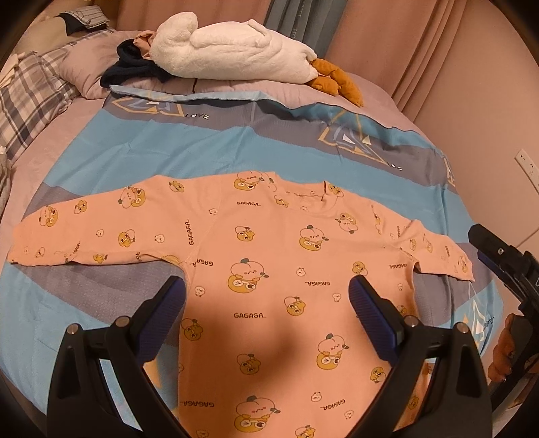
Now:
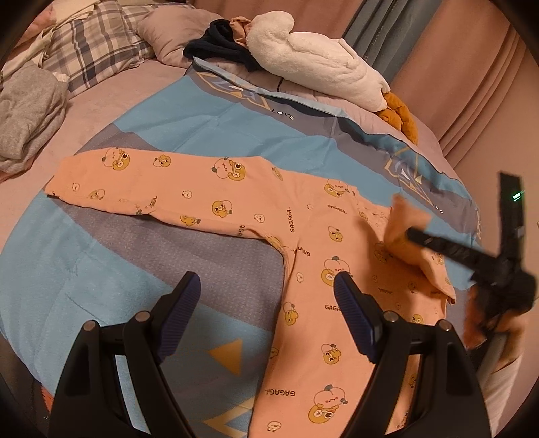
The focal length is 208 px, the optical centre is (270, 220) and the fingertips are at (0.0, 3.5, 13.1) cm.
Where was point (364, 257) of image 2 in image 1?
[284, 250]
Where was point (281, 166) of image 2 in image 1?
[186, 175]
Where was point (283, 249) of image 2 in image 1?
[181, 264]
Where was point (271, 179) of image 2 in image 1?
[169, 194]
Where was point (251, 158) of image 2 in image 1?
[151, 178]
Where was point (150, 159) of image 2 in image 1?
[72, 208]
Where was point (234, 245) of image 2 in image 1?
[139, 271]
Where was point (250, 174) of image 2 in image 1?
[150, 196]
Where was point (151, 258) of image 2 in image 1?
[80, 297]
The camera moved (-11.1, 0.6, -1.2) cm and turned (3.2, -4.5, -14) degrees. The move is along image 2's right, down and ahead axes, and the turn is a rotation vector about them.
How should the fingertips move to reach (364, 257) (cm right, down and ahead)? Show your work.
Match in image 1: (284, 250)
Lens distortion: too large to triangulate
Estimated depth ≈ 28.0 cm
Right of the camera ≈ 13.8 cm
Down from the camera ≈ 5.4 cm
From the fingertips = (right, down, depth) - fingertips = (13.8, 5.4, 28.0) - (0.0, 3.5, 13.1) = (13.8, 1.9, 14.9) cm
Between the fingers? no
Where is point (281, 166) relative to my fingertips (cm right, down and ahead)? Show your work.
Match in image 1: (186, 175)
Lens distortion: too large to triangulate
Estimated depth ≈ 33.4 cm
Right of the camera ≈ 1.8 cm
Down from the camera ≈ -8.9 cm
From the fingertips = (right, down, depth) - fingertips = (1.8, -8.9, 33.4) - (0.0, 3.5, 13.1) = (1.8, -12.4, 20.3) cm
Between the fingers? no
